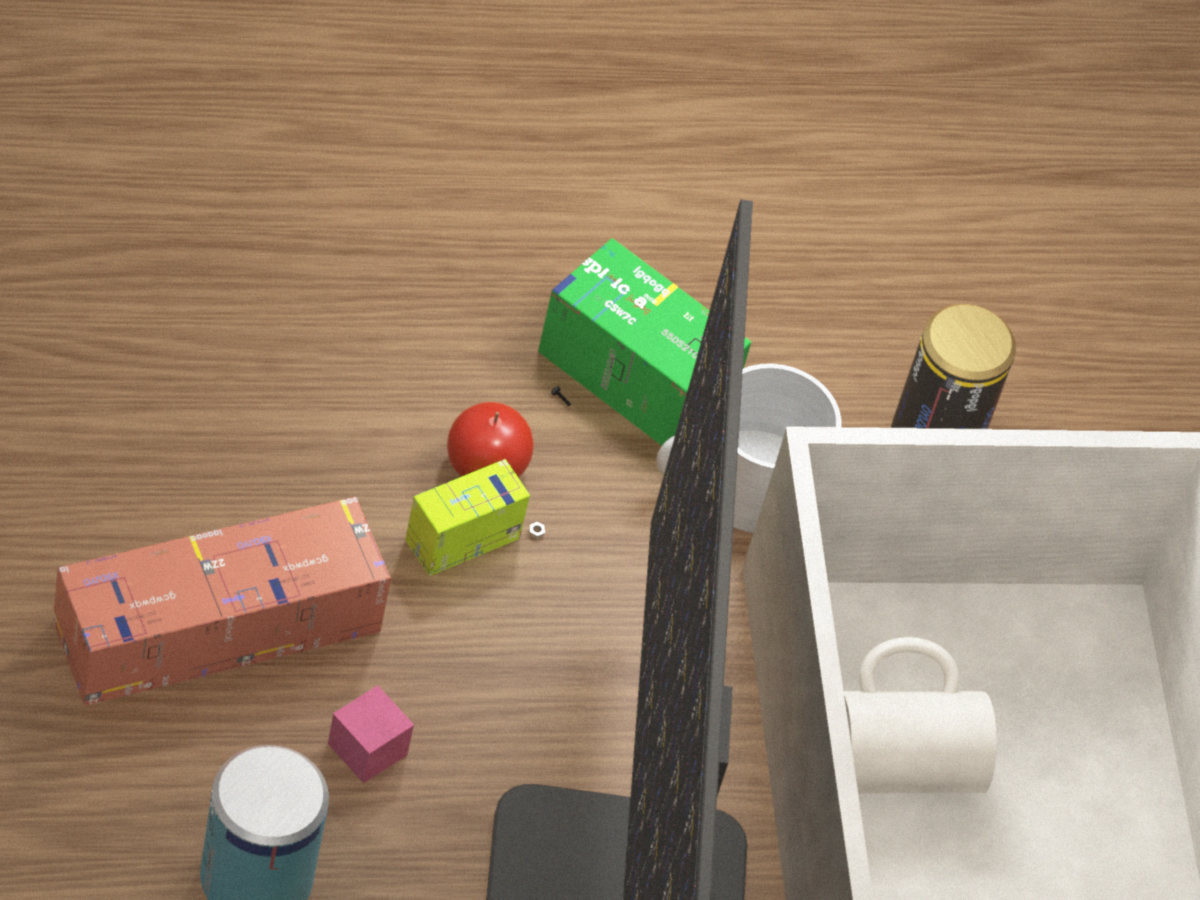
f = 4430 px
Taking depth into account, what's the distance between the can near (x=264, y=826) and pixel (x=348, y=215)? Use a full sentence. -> Taking depth into account, the can near (x=264, y=826) and pixel (x=348, y=215) are 0.60 m apart.
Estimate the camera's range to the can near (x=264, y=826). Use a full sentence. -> The estimated depth of the can near (x=264, y=826) from the camera is 2.78 m.
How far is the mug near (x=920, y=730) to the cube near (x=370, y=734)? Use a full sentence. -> distance from the mug near (x=920, y=730) to the cube near (x=370, y=734) is roughly 0.37 m
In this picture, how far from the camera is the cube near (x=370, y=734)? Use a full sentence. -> Measured from the camera, the cube near (x=370, y=734) is 2.92 m away.
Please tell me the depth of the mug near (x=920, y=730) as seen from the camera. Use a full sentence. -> The mug near (x=920, y=730) lies at roughly 2.95 m from the camera.
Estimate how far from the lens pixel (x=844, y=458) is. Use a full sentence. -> The camera sees pixel (x=844, y=458) at a depth of 2.97 m.
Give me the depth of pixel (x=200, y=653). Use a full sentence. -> Pixel (x=200, y=653) is at a depth of 2.95 m.
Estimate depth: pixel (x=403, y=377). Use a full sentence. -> Pixel (x=403, y=377) has a depth from the camera of 3.14 m.
